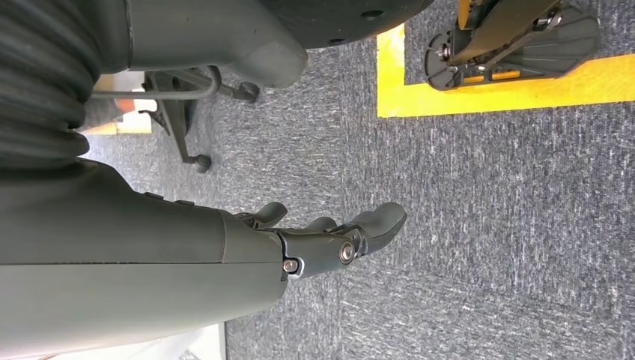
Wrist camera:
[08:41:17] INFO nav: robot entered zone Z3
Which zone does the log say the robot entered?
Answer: The log says the robot entered zone Z3.
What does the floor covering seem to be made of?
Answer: It seems to be made of woven or looped carpet fibres.
Tell me the distance from the viewpoint to the spot at pixel (481,220). I need it in millimeters. Tell me briefly.
Answer: Somewhere near 720 mm.
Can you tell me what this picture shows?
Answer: It shows dark grey robot parts, including a mechanical hand with jointed fingers, above a speckled grey floor with yellow markings.
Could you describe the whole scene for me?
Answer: The view is turned sideways and looks past dark grey robot parts and a jointed mechanical hand toward a speckled grey carpet. A yellow line with a corner is marked on the floor, with a dark, foot-like mechanical part resting by it. Near the top left there is a dark wheeled base, like that of an office chair.
